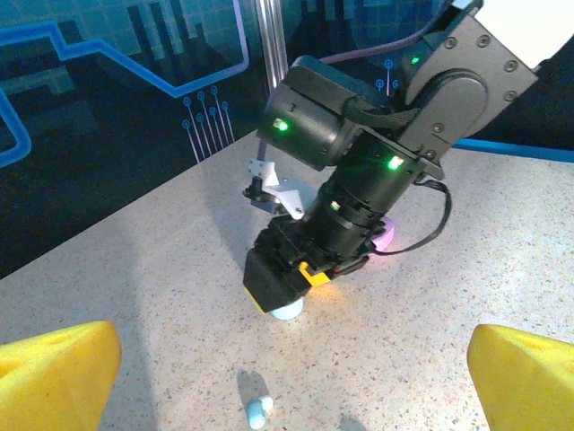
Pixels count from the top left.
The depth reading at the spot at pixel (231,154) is 74.5cm.
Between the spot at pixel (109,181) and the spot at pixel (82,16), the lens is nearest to the spot at pixel (82,16).
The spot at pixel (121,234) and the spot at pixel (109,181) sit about 10.8cm from each other.
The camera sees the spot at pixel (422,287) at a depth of 37.7cm.
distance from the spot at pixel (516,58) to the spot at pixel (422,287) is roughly 24.8cm
